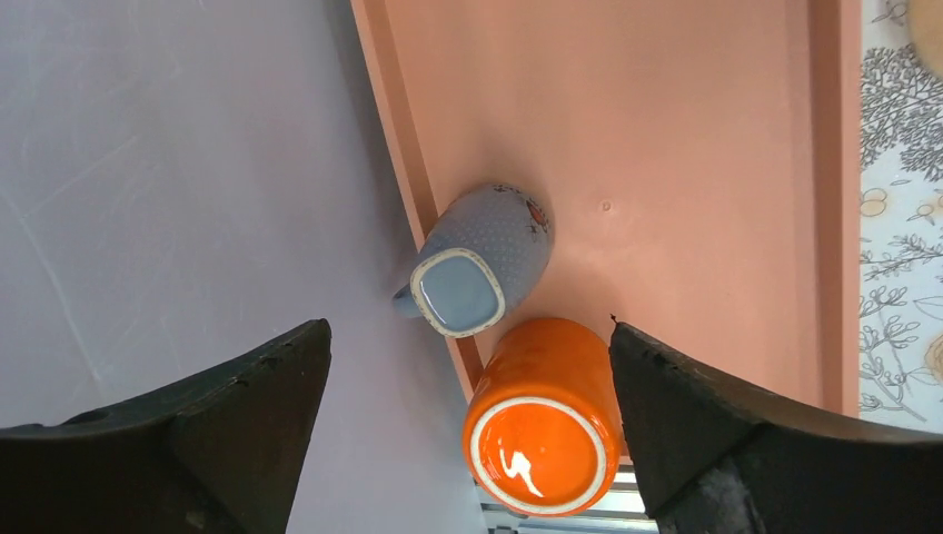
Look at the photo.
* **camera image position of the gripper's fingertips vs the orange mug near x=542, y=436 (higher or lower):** Higher.
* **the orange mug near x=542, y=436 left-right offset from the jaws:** Right by 0.037 m.
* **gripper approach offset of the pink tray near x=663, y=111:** 0.143 m.
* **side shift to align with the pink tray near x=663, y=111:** Right by 0.101 m.
